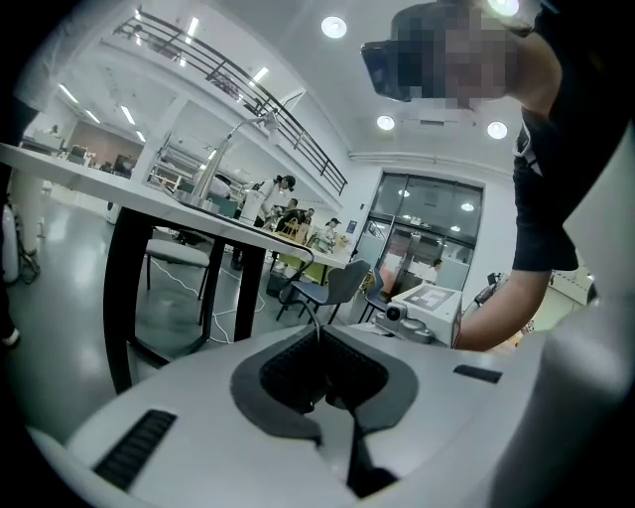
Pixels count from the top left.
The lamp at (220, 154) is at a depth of thirty-seven centimetres.
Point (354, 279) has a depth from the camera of one hundred ten centimetres.
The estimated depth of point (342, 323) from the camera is one hundred seventy-eight centimetres.
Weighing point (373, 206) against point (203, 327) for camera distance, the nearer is point (203, 327).
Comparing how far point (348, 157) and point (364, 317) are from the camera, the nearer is point (364, 317).
